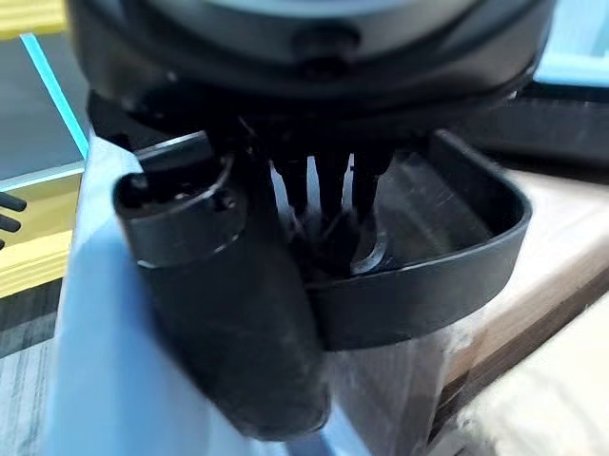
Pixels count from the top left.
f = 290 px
depth to the point at 493,194	10.7 centimetres.
the point at 66,304 camera distance	6.7 centimetres.
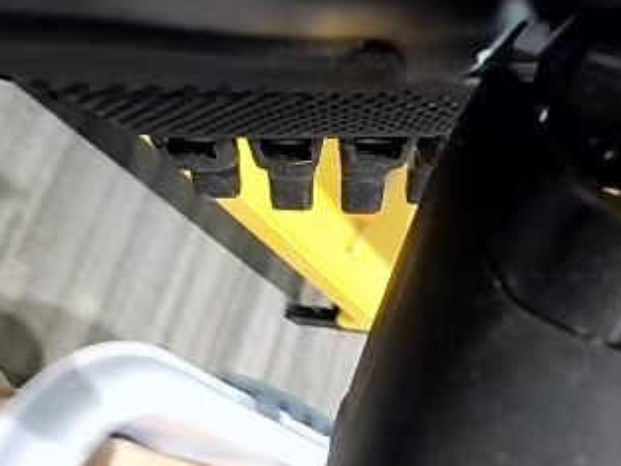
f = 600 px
depth to the point at 381,431	7.5 centimetres.
the point at 102,369 camera distance	25.0 centimetres.
